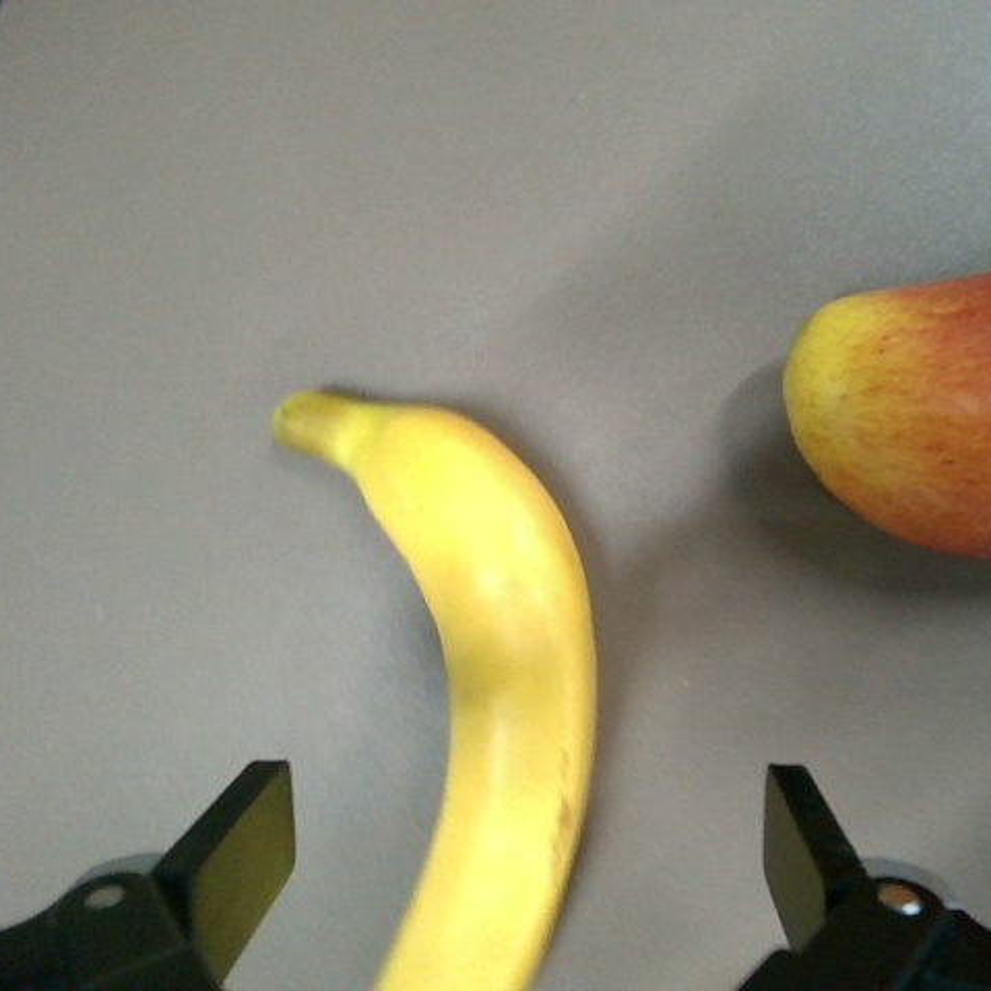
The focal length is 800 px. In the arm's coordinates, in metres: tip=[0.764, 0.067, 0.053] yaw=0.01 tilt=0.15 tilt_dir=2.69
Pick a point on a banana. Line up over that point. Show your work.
Banana: pixel (506, 663)
Spot straight below the gripper: (545, 772)
Offset right in the image ≈ -0.009 m
Offset up in the image ≈ 0.025 m
Image right, in the arm's axes = (cos(yaw), sin(yaw)) = (cos(0.01), sin(0.01)) = (1.000, 0.010)
Image up, in the arm's axes = (-sin(yaw), cos(yaw)) = (-0.010, 1.000)
Move = offset right * image right + offset up * image up = -0.009 * (1.000, 0.010) + 0.025 * (-0.010, 1.000) = (-0.009, 0.025) m
Goal = tip + move = (0.764, 0.067) + (-0.009, 0.025) = (0.755, 0.092) m
Distance to move = sqrt((-0.009)^2 + 0.025^2) = 0.027 m
Lined up before the move (within 0.02 m)? 0.027 >= 0.02, so no
